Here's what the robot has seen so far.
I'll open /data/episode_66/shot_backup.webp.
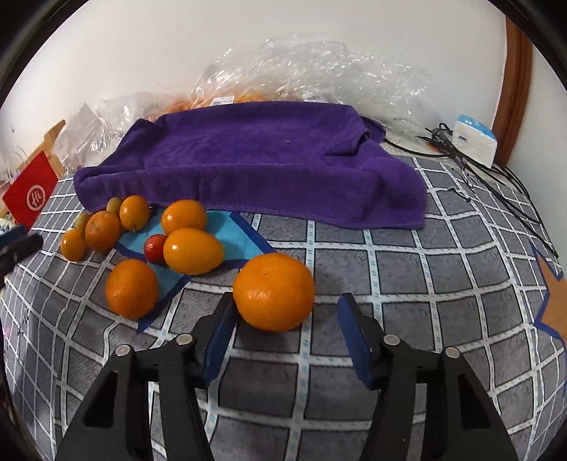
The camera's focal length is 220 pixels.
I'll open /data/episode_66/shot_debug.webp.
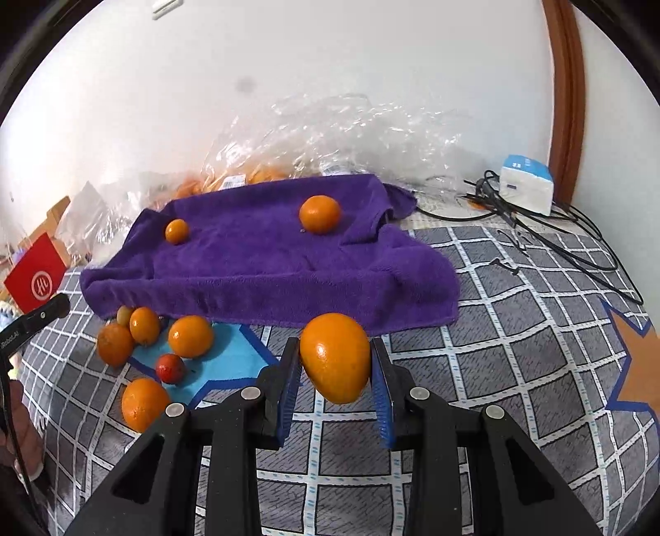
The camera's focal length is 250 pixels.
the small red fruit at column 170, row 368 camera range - 0.141 m
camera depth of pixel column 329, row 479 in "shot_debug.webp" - 0.100 m
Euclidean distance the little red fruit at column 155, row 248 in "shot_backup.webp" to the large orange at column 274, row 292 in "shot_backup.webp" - 0.095 m
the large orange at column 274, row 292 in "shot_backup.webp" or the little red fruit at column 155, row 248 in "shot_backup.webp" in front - The large orange
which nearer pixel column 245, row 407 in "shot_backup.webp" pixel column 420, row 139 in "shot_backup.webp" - Pixel column 245, row 407 in "shot_backup.webp"
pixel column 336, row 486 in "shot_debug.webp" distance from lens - 0.096 m
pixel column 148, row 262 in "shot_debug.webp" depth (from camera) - 0.257 m
